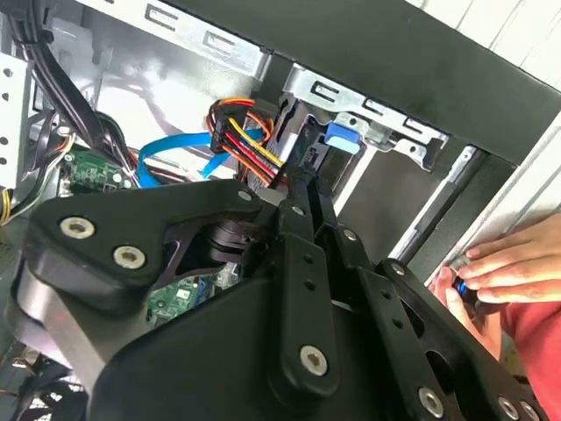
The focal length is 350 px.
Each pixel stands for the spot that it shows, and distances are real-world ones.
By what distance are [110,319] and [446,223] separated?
0.17 m

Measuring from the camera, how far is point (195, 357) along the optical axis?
6.1cm

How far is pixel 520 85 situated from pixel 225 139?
0.434 ft

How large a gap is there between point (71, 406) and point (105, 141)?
0.27 metres

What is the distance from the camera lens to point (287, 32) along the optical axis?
0.13m

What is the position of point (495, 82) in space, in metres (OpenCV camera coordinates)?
(0.093, -0.054, 0.147)

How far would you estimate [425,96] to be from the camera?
14.7 centimetres

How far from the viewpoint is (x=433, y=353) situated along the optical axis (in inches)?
3.90

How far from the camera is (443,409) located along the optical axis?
6.5cm

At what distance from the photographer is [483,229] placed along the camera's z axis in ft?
1.36

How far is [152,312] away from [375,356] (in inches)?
14.95

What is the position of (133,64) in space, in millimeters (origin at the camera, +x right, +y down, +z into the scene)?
(-121, -120, 288)

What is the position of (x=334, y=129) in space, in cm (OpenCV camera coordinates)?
(2.7, -3.8, 16.7)

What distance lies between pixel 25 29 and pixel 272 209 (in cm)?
13.8

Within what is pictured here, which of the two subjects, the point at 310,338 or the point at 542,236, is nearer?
the point at 310,338

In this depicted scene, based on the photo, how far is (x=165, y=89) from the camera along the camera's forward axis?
30.0 centimetres

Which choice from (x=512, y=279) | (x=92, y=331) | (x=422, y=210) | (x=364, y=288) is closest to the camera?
(x=92, y=331)

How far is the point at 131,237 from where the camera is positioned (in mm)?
74

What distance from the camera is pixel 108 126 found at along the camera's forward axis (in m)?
0.24

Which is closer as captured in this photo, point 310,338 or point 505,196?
point 310,338

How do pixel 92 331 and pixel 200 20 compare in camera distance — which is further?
pixel 200 20

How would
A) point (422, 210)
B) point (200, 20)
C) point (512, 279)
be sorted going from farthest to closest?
point (512, 279) > point (422, 210) > point (200, 20)

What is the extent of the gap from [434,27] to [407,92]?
1.00 inches
